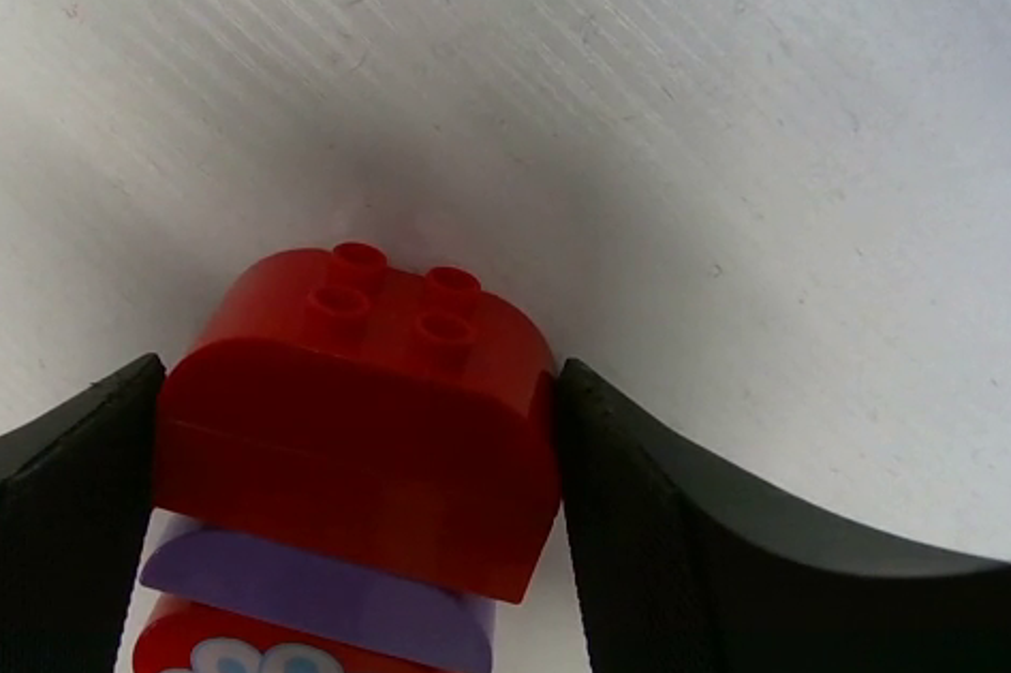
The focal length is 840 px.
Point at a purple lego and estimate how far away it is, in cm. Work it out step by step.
Pixel: (345, 603)
Edge pixels: (156, 551), (490, 641)
Span in pixels = sqrt((490 - 156)^2 + (641 - 551)^2) = 346 px
Physical span: about 5.8 cm
Distance = focal length * physical span / span in pixels = 840 * 5.8 / 346 = 14.1 cm
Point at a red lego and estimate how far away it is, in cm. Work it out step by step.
Pixel: (355, 411)
Edge pixels: (189, 356), (552, 456)
Span in pixels = sqrt((552 - 189)^2 + (456 - 356)^2) = 377 px
Physical span: about 5.5 cm
Distance = focal length * physical span / span in pixels = 840 * 5.5 / 377 = 12.3 cm
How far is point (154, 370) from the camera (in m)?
0.14
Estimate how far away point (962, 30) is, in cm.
11.6
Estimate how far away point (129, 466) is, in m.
0.13
